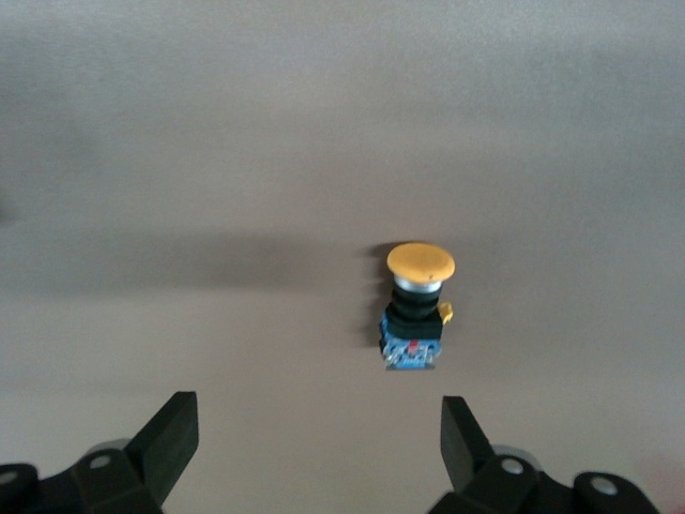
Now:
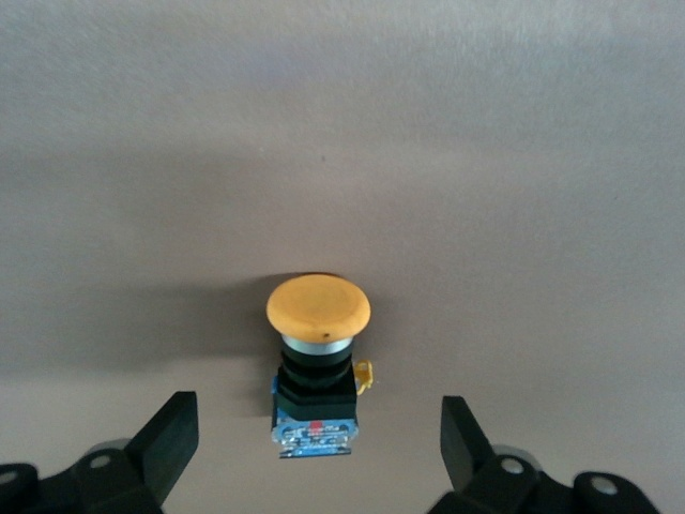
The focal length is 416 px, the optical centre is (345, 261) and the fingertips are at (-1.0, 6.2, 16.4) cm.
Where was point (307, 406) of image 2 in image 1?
[409, 329]
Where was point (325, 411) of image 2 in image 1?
[421, 333]
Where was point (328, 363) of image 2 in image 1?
[425, 299]
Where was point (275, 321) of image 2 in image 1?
[392, 268]
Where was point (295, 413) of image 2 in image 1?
[400, 335]
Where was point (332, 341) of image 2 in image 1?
[430, 282]
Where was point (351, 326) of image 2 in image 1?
[445, 273]
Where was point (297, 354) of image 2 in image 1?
[403, 292]
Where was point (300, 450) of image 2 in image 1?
[400, 364]
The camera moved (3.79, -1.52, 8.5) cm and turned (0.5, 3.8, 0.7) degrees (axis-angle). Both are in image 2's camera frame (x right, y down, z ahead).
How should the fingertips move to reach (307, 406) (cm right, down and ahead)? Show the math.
In image 1: (409, 329)
Lens distortion: small
Without the rotation = (409, 329) rotated by (-0.5, -3.8, -0.7) degrees = (382, 332)
Disparity in x = 382 - 307 = 75 px
Pixels from centre = 382 - 345 = 37 px
Depth = (focal length * move right - pixels from centre * move ahead) / disparity = (416 * 3.79 - 37 * 8.5) / 75 = (1576.64 - 314.5) / 75 = 1262.14 / 75 = 16.8 cm
Right of the camera = (x - centre x) * depth / focal length = (307 - 345) * 16.8 / 416 = -1.5 cm
Down from the camera = (y - centre y) * depth / focal length = (406 - 261) * 16.8 / 416 = 5.9 cm
From the fingertips = (right, down, depth) - fingertips = (-1.5, 5.9, 16.8) - (-1.0, 6.2, 16.4) = (-0.5, -0.3, 0.4) cm
Would the fingertips close on that exact spot? maybe
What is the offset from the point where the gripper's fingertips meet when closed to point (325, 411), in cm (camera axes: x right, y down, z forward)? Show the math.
In image 1: (421, 333)
Lens distortion: small
Without the rotation = (421, 333) rotated by (-0.5, -3.8, -0.7) degrees = (394, 335)
Disparity in y = 335 - 411 = -76 px
Pixels from centre = 335 - 261 = 74 px
Depth = (focal length * move down - pixels from centre * move ahead) / disparity = (416 * (-1.52) - 74 * 8.5) / (-76) = (-632.32 - 629) / (-76) = -1261.32 / (-76) = 16.6 cm
Right of the camera = (x - centre x) * depth / focal length = (325 - 345) * 16.6 / 416 = -0.8 cm
Down from the camera = (y - centre y) * depth / focal length = (411 - 261) * 16.6 / 416 = 6.0 cm
From the fingertips = (right, down, depth) - fingertips = (-0.8, 6.0, 16.6) - (-1.0, 6.2, 16.4) = (0.2, -0.2, 0.2) cm
Would the fingertips close on that exact spot? yes
